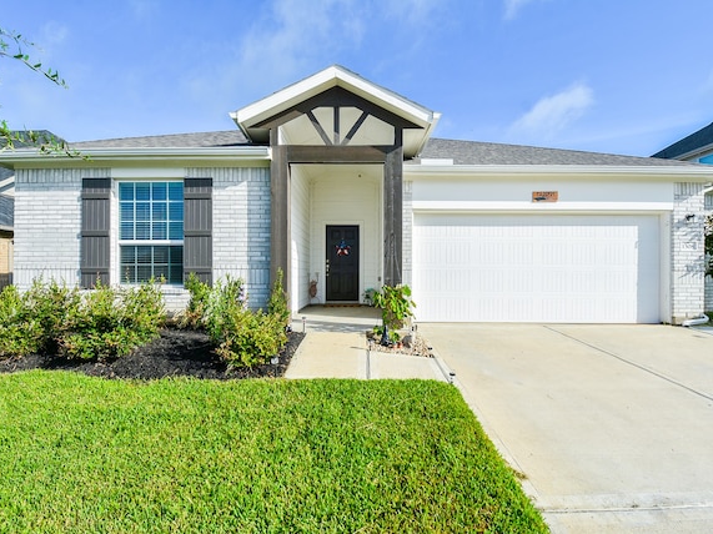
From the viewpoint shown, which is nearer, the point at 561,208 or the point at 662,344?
the point at 662,344

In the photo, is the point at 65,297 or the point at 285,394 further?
the point at 65,297

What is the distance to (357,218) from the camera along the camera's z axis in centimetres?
996

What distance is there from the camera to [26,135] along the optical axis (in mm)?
1756

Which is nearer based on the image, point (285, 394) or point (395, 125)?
point (285, 394)

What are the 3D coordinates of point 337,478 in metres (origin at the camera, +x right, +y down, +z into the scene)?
(-0.12, 1.38, 2.37)

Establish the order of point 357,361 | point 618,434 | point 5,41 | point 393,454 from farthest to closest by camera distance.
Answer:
point 357,361
point 618,434
point 393,454
point 5,41

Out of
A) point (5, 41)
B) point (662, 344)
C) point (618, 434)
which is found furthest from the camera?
point (662, 344)

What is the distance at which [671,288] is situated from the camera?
297 inches

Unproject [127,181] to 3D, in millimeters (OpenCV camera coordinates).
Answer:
(-4330, -1624, 6822)

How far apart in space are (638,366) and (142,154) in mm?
8475

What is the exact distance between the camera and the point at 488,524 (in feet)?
6.63

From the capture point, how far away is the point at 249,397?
11.9ft

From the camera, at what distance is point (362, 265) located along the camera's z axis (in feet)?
32.8

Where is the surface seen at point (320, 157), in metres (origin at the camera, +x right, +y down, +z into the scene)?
(-0.65, -1.95, 6.44)

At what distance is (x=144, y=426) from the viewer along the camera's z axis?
305 centimetres

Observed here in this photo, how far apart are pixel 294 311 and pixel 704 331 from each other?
8.13 metres

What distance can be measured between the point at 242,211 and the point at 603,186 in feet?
24.0

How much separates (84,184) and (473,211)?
7.60m

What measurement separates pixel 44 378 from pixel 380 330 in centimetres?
432

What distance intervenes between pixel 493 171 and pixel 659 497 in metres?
6.13

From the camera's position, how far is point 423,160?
8732mm

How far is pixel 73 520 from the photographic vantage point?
2.01 m
